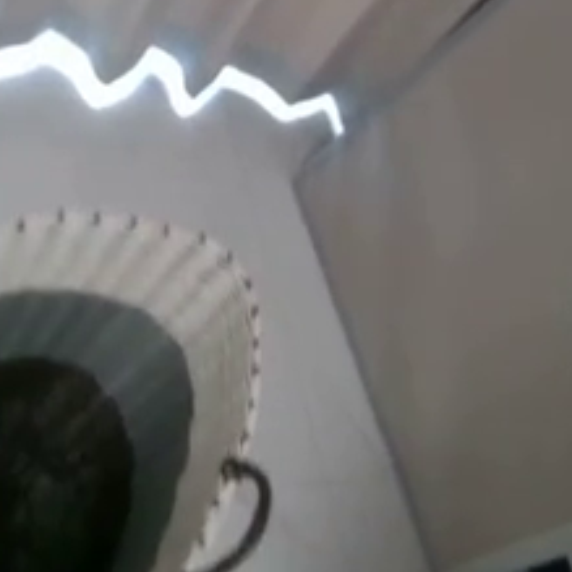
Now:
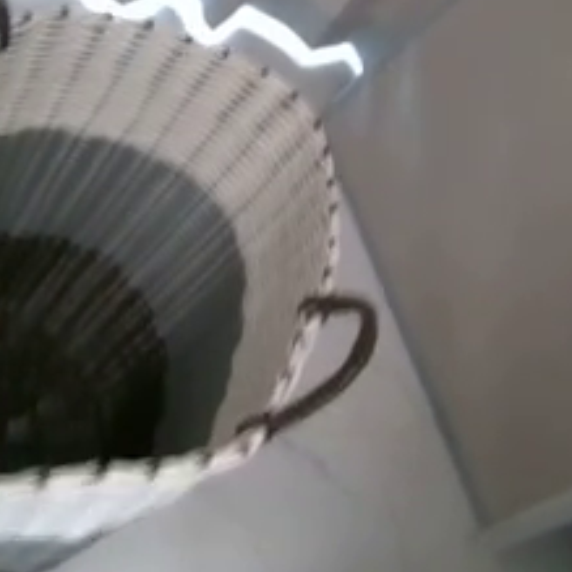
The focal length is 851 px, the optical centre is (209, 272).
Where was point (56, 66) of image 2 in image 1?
[27, 251]
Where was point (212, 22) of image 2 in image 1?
[192, 91]
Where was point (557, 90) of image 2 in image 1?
[505, 174]
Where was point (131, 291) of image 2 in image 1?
[106, 397]
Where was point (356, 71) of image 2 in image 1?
[335, 125]
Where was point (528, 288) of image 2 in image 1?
[477, 357]
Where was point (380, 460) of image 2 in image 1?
[341, 512]
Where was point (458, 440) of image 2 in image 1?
[416, 488]
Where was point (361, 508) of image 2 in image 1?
[322, 558]
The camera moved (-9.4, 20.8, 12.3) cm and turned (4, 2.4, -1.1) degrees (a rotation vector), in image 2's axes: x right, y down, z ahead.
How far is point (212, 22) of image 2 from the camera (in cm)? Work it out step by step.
Same point in image 1: (192, 91)
Lens distortion: small
With the camera's turn undone = (192, 91) rotated by (-4, -2.4, 1.1) degrees = (160, 151)
Disparity in y = 151 - 22 = 129 px
Pixels from centre = 151 - 272 = -121 px
Depth = (focal length · move down - pixels from centre · move ahead) / disparity = (851 · 20.8 - (-121) · 12.3) / 129 = (17700.8 - (-1488.3)) / 129 = 19189.1 / 129 = 148.8 cm
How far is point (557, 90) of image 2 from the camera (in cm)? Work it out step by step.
Same point in image 1: (505, 174)
Lens distortion: small
With the camera's turn undone = (505, 174) rotated by (-4, -2.4, 1.1) degrees = (465, 240)
Disparity in y = 240 - 90 = 150 px
Pixels from centre = 240 - 272 = -32 px
Depth = (focal length · move down - pixels from centre · move ahead) / disparity = (851 · 20.8 - (-32) · 12.3) / 150 = (17700.8 - (-393.6)) / 150 = 18094.4 / 150 = 120.6 cm
